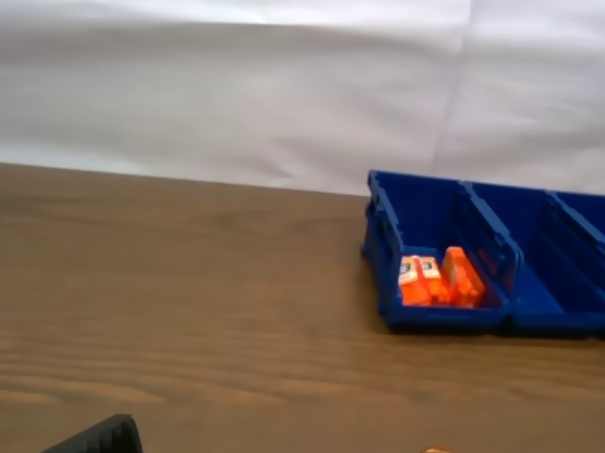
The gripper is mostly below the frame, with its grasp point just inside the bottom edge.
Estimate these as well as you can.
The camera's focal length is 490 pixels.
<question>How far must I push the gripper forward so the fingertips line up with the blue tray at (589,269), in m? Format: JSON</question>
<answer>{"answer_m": 0.33}</answer>
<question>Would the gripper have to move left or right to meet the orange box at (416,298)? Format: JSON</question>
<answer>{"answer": "right"}</answer>
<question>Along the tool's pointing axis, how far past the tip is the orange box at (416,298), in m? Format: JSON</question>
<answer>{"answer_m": 0.28}</answer>
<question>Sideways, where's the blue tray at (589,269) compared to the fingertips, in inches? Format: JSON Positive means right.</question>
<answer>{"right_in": 7}</answer>
